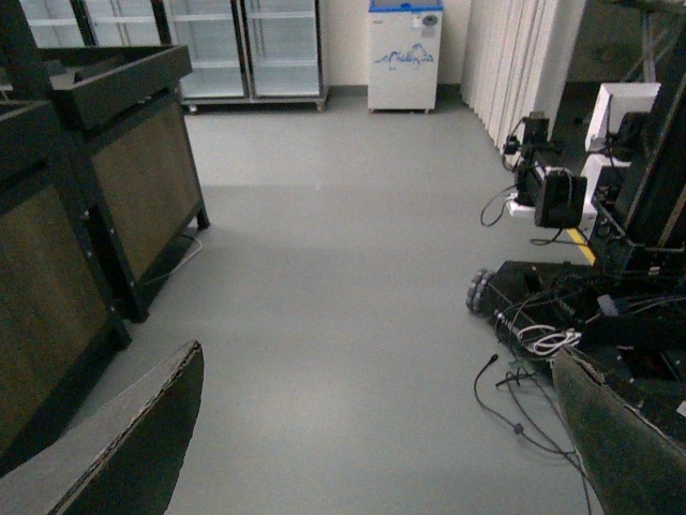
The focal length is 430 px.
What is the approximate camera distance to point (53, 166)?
1029 mm

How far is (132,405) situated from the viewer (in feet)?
0.25

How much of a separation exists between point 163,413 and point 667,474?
0.09 meters

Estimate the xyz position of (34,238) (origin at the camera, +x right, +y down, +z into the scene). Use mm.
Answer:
(-714, -55, 979)

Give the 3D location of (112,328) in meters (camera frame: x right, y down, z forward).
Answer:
(-0.676, 0.194, 1.239)

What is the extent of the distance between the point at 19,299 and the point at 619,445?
3.761 ft

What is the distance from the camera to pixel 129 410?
0.242 ft

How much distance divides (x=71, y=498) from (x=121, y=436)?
0.01 metres

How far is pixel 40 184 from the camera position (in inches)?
39.13

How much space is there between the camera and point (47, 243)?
1.01 metres

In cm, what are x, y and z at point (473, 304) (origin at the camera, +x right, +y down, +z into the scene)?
(39.8, 12.8, 130.9)

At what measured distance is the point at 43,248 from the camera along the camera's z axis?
3.288 ft

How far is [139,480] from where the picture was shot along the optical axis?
0.243ft

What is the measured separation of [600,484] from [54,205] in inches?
48.38

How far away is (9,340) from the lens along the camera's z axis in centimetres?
90.1

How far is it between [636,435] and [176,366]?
0.285 ft

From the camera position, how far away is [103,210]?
1.19m
